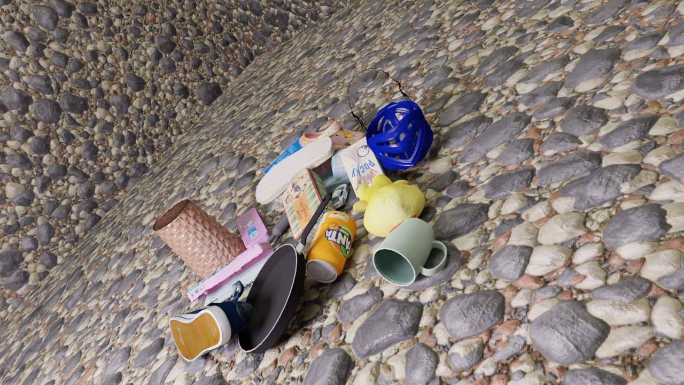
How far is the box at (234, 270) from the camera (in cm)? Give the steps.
Opposite edges: (190, 301), (271, 246)
Physical size across the view ≈ 24.1 cm
Size in pixels = √((271 − 190)² + (301 − 246)²) = 98 px
Focal length ≈ 490 px
Distance from the camera = focal length × physical size ÷ size in pixels = 490 × 24.1 ÷ 98 = 120.5 cm
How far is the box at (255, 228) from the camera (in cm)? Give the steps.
Opposite edges: (248, 210), (267, 241)
Physical size across the view ≈ 10.2 cm
Size in pixels = √((267 − 248)² + (241 − 210)²) = 36 px
Distance from the camera = focal length × physical size ÷ size in pixels = 490 × 10.2 ÷ 36 = 138.8 cm
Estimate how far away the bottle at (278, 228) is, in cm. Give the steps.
Opposite edges: (287, 218), (268, 242)
Physical size across the view ≈ 7.9 cm
Size in pixels = √((287 − 268)² + (242 − 218)²) = 31 px
Distance from the camera = focal length × physical size ÷ size in pixels = 490 × 7.9 ÷ 31 = 124.9 cm
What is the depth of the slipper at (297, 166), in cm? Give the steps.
Opposite edges: (255, 197), (331, 139)
Physical size across the view ≈ 26.1 cm
Size in pixels = √((331 − 255)² + (197 − 139)²) = 96 px
Distance from the camera = focal length × physical size ÷ size in pixels = 490 × 26.1 ÷ 96 = 133.2 cm
